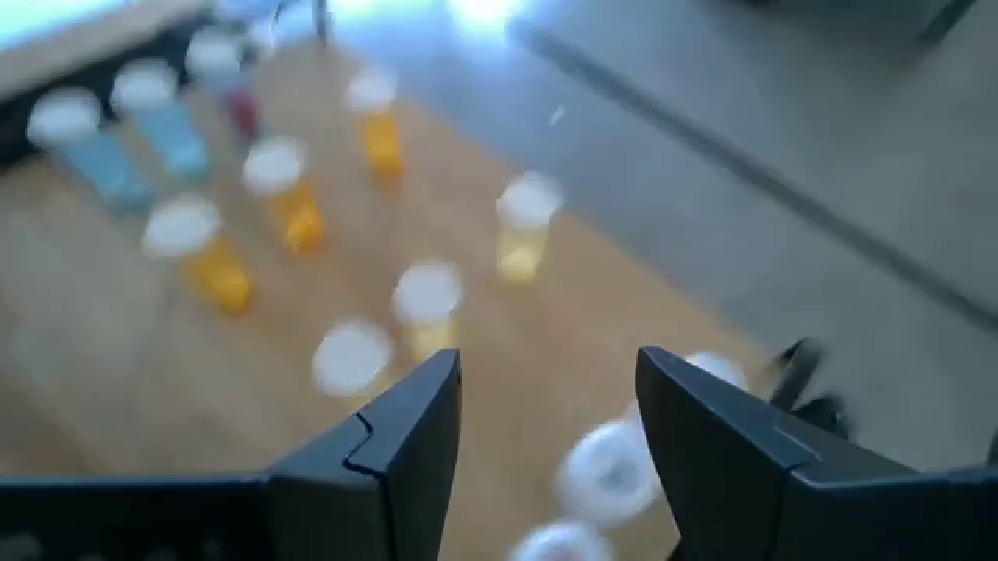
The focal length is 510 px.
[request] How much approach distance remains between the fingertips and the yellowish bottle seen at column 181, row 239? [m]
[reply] Roughly 0.111 m.
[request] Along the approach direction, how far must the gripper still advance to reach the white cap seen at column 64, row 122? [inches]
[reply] About 6.2 in along the axis.
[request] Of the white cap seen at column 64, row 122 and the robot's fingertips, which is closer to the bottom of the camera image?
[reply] The robot's fingertips are closer to the bottom edge than the white cap seen at column 64, row 122.
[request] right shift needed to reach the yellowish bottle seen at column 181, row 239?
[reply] No.
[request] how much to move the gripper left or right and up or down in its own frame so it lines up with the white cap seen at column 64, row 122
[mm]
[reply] Go 227 mm to the left and 43 mm up.
